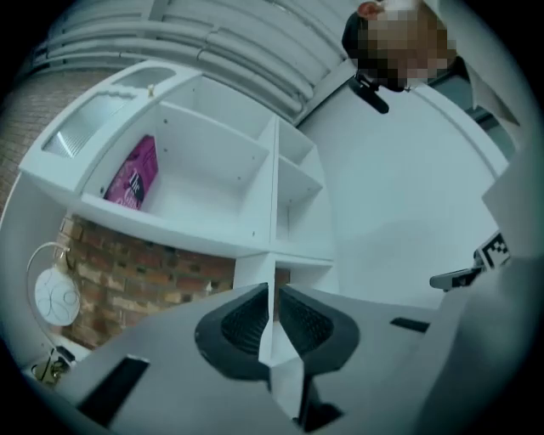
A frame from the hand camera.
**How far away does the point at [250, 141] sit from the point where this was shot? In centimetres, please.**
38.4 centimetres

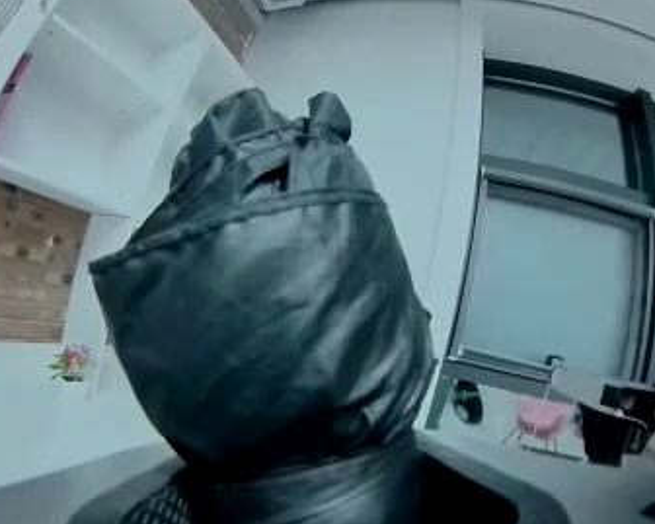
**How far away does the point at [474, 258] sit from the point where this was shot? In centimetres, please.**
122.1 centimetres

